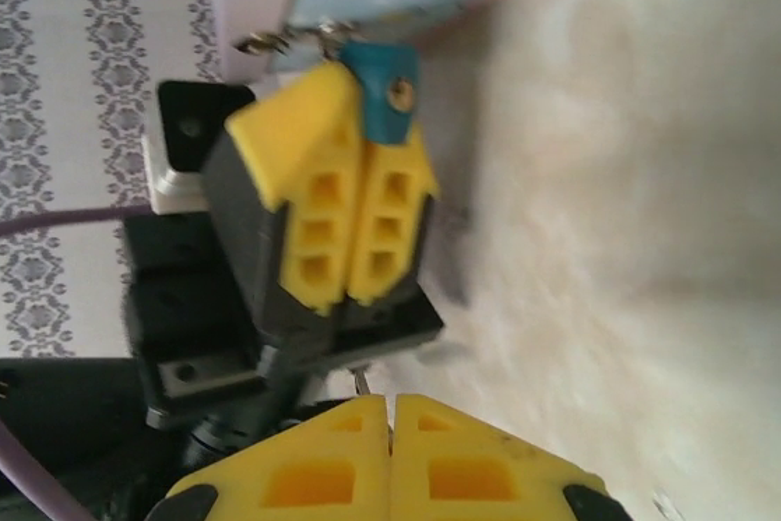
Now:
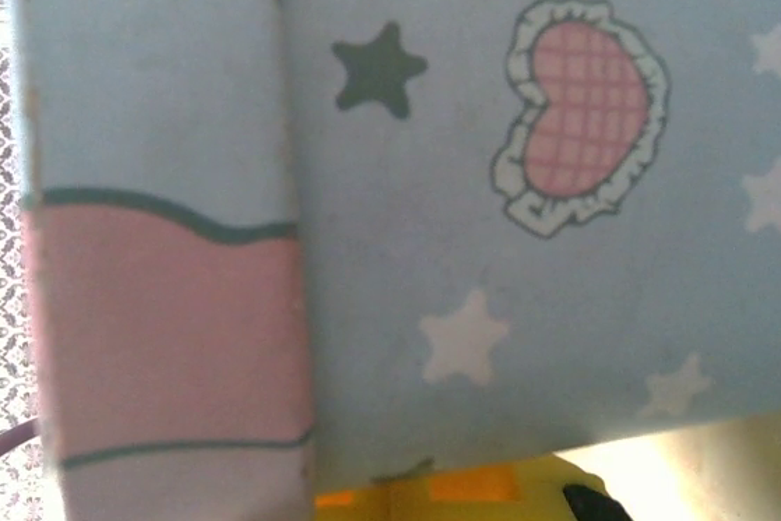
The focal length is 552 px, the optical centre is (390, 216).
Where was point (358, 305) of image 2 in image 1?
out of view
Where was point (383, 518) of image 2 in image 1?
on the gripper
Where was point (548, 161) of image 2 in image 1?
out of view
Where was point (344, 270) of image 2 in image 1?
out of view
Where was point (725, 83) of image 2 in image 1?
out of view
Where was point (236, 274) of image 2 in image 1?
out of view
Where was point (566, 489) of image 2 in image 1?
on the gripper
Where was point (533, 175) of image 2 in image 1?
out of view
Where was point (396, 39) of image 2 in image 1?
out of view
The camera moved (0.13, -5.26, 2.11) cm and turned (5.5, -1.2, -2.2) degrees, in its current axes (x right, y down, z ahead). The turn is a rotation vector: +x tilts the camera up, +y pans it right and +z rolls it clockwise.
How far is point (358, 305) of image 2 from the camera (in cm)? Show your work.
Match in image 1: out of view, so can't triangulate
Depth ≈ 5.9 cm
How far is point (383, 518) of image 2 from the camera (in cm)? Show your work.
Match in image 1: it moves with the camera, so can't triangulate
Depth ≈ 5.9 cm
